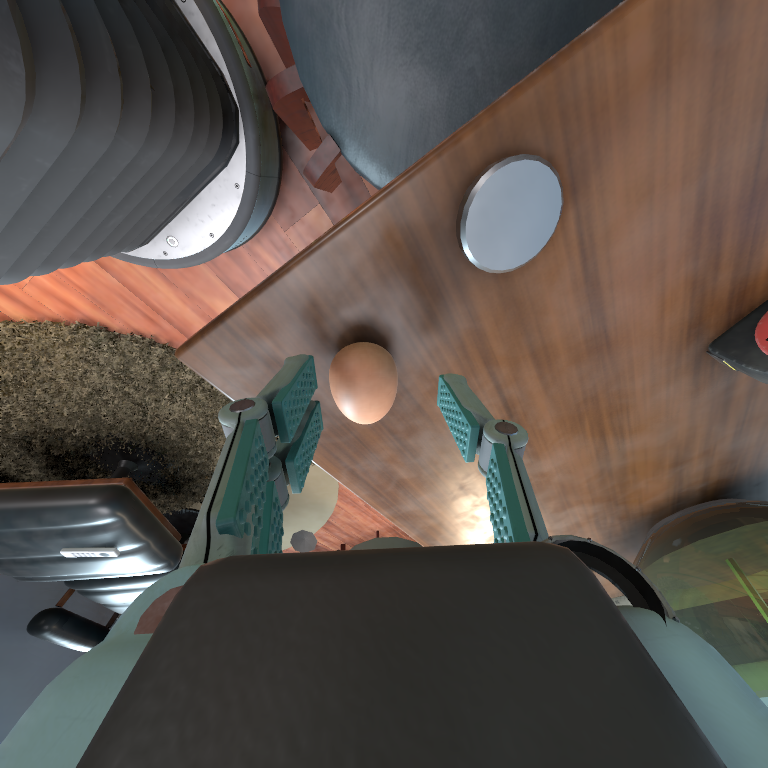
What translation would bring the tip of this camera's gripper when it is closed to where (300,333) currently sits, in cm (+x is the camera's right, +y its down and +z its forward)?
(-5.1, -4.3, 4.0)

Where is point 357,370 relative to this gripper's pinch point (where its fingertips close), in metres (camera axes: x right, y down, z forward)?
(-0.012, -0.019, 0.017)

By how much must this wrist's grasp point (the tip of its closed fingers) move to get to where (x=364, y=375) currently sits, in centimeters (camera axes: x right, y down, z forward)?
(-0.8, -1.6, 1.7)

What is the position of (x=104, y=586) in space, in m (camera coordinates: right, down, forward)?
(-1.285, 0.931, 1.251)

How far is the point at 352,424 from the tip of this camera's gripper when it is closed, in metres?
0.096

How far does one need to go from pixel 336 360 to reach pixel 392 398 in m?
0.041

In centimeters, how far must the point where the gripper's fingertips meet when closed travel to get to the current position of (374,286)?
7.3

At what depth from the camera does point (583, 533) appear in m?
0.373

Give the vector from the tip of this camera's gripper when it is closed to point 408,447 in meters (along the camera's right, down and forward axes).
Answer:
(0.024, 0.046, 0.112)

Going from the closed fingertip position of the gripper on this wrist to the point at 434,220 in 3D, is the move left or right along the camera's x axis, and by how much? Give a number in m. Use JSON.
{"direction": "right", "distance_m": 0.028}

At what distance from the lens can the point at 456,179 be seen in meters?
0.131

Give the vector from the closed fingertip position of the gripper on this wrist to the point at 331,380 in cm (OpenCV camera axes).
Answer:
(-2.9, -1.3, 2.8)

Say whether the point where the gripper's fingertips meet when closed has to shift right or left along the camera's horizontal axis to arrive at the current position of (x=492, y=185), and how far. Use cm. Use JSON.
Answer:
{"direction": "right", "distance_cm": 5.2}

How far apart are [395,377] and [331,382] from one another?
38mm

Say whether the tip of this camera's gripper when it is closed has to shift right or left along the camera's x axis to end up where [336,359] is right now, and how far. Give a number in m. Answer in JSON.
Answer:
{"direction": "left", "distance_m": 0.025}

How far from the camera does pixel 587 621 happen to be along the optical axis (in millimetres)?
17

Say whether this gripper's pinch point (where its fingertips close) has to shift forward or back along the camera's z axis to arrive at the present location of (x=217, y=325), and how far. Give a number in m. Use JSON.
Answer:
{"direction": "forward", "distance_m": 0.034}

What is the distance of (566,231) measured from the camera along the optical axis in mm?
148

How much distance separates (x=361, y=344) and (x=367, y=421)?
1.90 inches

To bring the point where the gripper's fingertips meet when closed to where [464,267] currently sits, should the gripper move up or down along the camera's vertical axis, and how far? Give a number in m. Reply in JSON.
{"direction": "up", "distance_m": 0.078}
